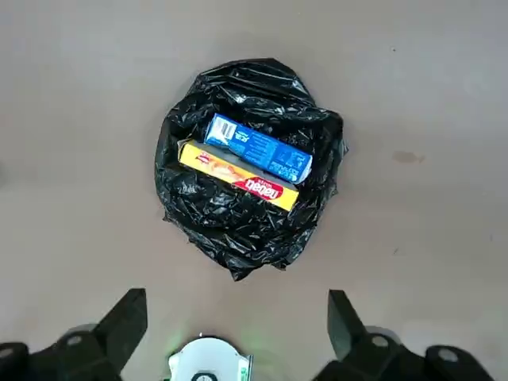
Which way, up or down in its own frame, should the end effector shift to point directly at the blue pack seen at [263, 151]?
up
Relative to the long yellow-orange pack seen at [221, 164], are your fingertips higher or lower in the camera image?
lower
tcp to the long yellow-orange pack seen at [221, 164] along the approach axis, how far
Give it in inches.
13.3 inches
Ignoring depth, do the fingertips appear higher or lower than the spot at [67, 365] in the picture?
higher
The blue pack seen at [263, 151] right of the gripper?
yes
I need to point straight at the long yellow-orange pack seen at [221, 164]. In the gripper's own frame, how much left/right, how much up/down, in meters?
left by 0.051 meters, then up by 0.056 meters
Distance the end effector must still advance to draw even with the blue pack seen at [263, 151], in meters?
0.371 meters
